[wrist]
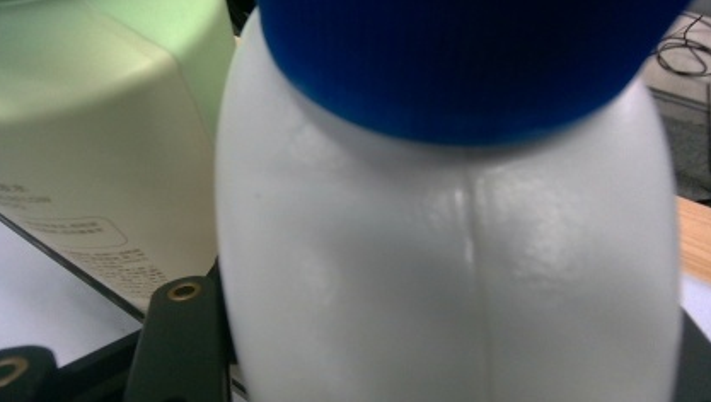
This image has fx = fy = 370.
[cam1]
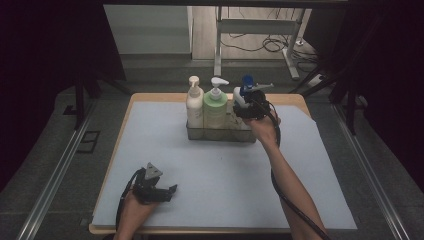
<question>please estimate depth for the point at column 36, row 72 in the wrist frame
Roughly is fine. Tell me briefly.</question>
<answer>7 cm from the camera.</answer>
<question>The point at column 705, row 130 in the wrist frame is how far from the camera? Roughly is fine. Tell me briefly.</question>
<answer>Roughly 124 cm from the viewpoint.</answer>
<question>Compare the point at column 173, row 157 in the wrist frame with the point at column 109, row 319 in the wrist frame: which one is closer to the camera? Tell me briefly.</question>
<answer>Pretty sure it's the point at column 173, row 157 in the wrist frame.</answer>
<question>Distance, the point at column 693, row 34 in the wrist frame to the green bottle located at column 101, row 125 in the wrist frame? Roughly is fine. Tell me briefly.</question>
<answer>Best guess: 215 cm.</answer>
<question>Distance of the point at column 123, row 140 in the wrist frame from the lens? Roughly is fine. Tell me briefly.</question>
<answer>That's 8 cm.</answer>
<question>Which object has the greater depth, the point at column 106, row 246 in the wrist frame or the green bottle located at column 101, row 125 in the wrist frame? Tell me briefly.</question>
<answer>The point at column 106, row 246 in the wrist frame is more distant.</answer>
